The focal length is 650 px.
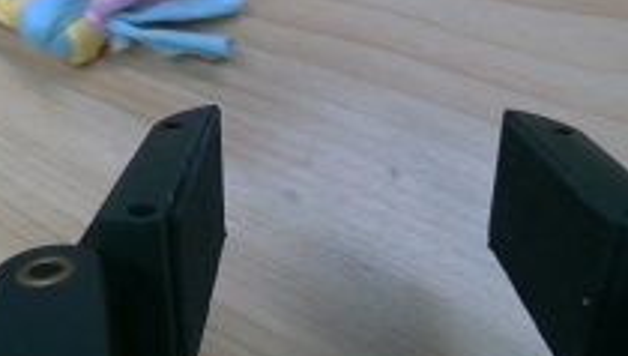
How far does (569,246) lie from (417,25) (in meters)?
0.090

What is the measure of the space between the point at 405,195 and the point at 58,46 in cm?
8.3

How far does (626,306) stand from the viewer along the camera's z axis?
0.075m

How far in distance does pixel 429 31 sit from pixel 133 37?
0.071m

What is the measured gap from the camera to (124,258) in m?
0.073

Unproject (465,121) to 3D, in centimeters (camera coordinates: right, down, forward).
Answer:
(3.4, -1.3, 14.8)

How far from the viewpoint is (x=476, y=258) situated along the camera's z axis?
0.444 feet

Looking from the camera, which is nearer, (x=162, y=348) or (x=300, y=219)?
(x=162, y=348)

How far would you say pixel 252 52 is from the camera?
155mm

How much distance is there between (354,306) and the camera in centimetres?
13.1

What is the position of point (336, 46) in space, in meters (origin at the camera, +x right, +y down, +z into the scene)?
(0.005, -0.032, 0.156)

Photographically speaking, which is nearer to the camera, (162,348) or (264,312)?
(162,348)

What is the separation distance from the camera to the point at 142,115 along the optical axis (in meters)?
0.148

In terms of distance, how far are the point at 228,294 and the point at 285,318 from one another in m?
0.012

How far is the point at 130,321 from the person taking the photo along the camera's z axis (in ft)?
0.248

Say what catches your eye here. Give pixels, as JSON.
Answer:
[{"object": "pastel braided rope", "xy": [52, 22]}]

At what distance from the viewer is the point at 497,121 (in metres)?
0.148

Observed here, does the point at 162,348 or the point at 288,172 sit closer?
the point at 162,348
